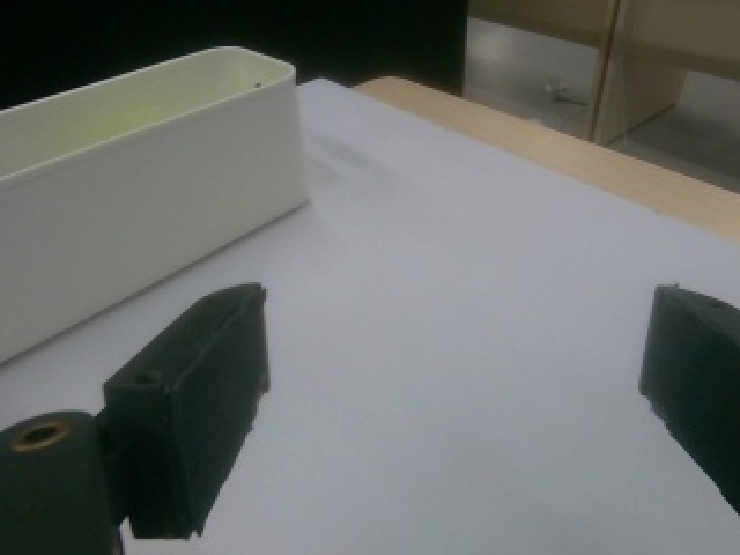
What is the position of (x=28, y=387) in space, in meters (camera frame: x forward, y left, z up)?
(0.273, 0.176, -0.057)

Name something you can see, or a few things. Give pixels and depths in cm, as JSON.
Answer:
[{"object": "tray", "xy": [93, 197], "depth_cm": 27.3}]

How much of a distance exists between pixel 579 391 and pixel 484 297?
0.077m

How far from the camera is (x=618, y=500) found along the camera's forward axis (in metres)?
0.195

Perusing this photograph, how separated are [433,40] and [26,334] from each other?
4.313ft

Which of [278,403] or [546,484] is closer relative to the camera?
[546,484]

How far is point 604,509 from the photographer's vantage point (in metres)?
0.193

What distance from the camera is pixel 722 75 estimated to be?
4.311 ft

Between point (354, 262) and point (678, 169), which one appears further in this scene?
point (678, 169)

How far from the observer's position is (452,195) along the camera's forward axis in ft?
1.218

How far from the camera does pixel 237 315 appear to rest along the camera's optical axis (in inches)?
2.76

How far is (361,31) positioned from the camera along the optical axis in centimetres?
130.3

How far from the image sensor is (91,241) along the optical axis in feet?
0.925

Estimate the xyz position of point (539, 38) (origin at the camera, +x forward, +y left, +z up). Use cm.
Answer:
(265.5, -92.6, 130.2)

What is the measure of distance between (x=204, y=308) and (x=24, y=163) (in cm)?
32.2

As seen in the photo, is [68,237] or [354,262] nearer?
[68,237]

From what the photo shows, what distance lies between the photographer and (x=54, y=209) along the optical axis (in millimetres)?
263

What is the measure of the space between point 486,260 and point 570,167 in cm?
17.9
